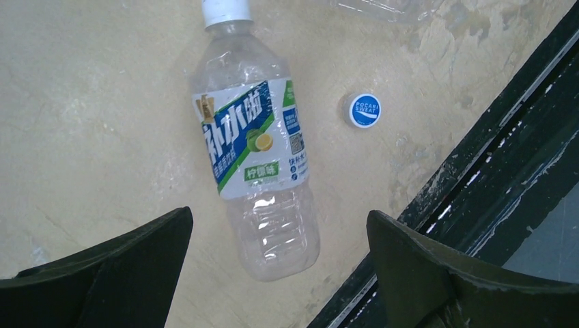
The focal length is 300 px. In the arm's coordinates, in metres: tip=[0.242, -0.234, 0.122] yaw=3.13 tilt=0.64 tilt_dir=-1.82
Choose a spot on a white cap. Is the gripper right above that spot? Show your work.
White cap: at (234, 13)
Where the gripper would land: (269, 186)
Offset right in the image ≈ -0.019 m
Offset up in the image ≈ 0.108 m
Image right, in the arm's axes = (cos(yaw), sin(yaw)) = (cos(3.13), sin(3.13)) = (-1.000, 0.012)
Image up, in the arm's axes = (-sin(yaw), cos(yaw)) = (-0.012, -1.000)
Move = offset right × image right + offset up × image up = -0.019 × (-1.000, 0.012) + 0.108 × (-0.012, -1.000) = (0.018, -0.108) m
Goal = tip + move = (0.242, -0.234) + (0.018, -0.108) = (0.260, -0.342) m
Length of the move = √(0.018² + (-0.108)²) = 0.109 m
Lined up (within 0.02 m)? 0.109 ≥ 0.02, so no
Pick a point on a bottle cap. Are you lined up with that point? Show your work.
Bottle cap: at (362, 108)
Where the gripper would land: (269, 186)
Offset right in the image ≈ 0.083 m
Offset up in the image ≈ 0.048 m
Image right, in the arm's axes = (cos(yaw), sin(yaw)) = (cos(3.13), sin(3.13)) = (-1.000, 0.012)
Image up, in the arm's axes = (-sin(yaw), cos(yaw)) = (-0.012, -1.000)
Move = offset right × image right + offset up × image up = 0.083 × (-1.000, 0.012) + 0.048 × (-0.012, -1.000) = (-0.084, -0.047) m
Goal = tip + move = (0.242, -0.234) + (-0.084, -0.047) = (0.158, -0.281) m
Length of the move = √((-0.084)² + (-0.047)²) = 0.096 m
Lined up (within 0.02 m)? 0.096 ≥ 0.02, so no
